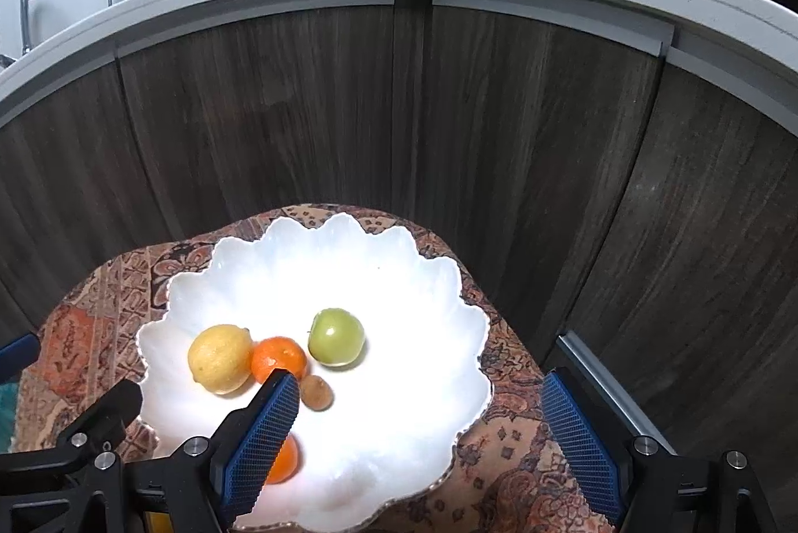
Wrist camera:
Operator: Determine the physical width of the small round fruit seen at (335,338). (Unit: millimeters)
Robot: 44
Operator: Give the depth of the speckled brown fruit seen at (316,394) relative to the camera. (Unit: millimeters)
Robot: 256
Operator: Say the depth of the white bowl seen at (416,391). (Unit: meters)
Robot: 0.274
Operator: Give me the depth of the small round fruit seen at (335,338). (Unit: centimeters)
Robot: 26.9
